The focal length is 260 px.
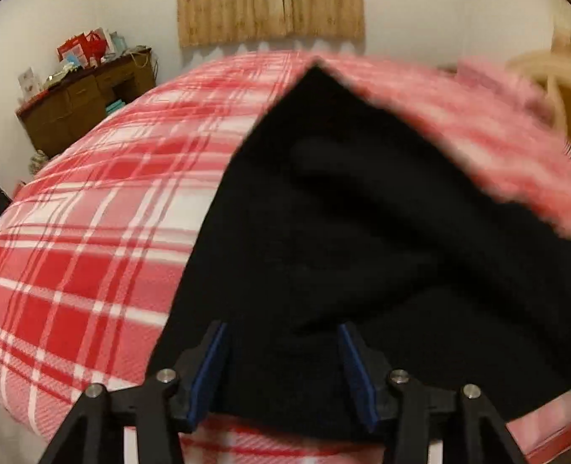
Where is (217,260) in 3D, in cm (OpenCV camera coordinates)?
(-3.6, 1.5, 13.2)

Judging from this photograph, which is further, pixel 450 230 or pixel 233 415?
pixel 450 230

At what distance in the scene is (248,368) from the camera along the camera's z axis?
3.77 inches

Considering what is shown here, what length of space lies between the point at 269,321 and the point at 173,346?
0.05m

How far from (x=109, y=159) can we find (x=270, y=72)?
0.50 meters

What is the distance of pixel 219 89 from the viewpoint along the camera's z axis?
43.3 cm

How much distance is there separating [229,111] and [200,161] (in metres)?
0.16

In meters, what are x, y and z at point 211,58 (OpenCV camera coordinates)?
(-0.628, -1.548, 1.823)

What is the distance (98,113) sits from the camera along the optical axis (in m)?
1.25

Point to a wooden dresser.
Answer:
(79,100)

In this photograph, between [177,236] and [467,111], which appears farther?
[467,111]

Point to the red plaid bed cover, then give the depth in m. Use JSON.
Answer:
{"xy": [92, 243], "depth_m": 0.144}

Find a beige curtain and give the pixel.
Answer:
[269, 8]

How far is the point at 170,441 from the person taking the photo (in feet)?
0.14

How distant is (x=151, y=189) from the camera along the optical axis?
0.617 ft

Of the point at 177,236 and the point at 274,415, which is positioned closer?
the point at 274,415

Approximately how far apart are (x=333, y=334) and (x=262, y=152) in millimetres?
135

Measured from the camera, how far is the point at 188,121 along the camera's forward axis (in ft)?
1.01

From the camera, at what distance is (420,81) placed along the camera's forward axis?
65.8 centimetres

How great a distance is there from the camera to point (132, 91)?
1647mm

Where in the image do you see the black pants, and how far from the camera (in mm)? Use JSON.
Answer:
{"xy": [365, 235], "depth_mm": 150}
